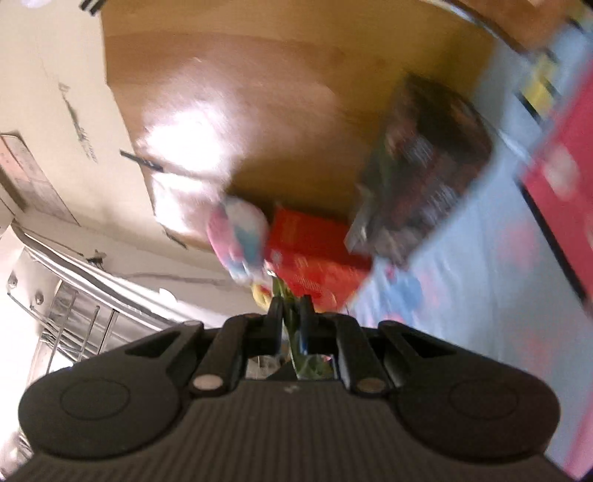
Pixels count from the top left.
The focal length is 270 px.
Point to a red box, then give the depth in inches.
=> column 315, row 252, 19.1 inches
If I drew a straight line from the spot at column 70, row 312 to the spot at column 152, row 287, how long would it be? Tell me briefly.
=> Estimated: 79.7 inches.
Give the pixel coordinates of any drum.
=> I don't see the drum anywhere in the frame.
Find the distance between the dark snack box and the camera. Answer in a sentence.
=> Its depth is about 8.3 inches.
